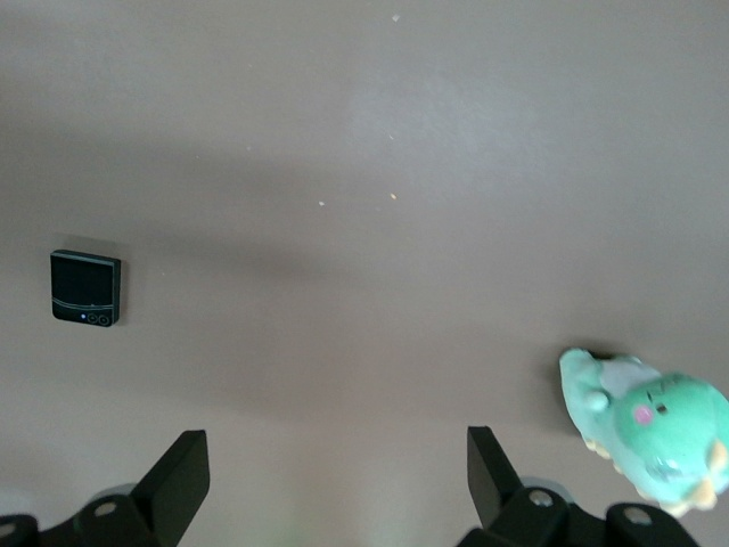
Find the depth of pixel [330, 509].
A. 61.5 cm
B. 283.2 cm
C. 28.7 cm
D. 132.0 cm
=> A. 61.5 cm
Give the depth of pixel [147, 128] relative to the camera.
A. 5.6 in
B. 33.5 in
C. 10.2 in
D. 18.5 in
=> D. 18.5 in
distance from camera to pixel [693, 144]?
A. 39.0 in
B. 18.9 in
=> B. 18.9 in
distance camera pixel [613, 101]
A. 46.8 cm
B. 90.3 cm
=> A. 46.8 cm
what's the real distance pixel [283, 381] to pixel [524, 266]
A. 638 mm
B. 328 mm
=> B. 328 mm
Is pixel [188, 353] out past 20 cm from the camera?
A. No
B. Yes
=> B. Yes
